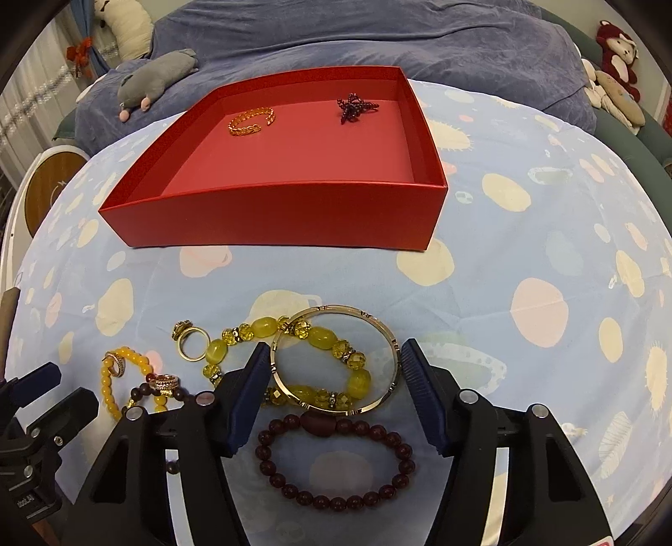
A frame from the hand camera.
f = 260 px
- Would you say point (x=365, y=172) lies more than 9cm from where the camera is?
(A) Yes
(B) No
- A
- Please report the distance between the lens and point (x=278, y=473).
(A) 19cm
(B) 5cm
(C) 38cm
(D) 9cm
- D
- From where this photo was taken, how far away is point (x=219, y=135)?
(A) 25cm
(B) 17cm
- A
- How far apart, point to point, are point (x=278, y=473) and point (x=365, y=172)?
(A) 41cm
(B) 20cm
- B
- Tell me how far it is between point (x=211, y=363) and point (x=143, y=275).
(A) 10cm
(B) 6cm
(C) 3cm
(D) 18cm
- A
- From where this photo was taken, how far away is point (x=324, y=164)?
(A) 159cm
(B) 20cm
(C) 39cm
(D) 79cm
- B
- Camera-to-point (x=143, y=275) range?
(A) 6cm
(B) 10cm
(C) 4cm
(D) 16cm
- D
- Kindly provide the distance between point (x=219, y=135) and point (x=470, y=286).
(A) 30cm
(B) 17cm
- A
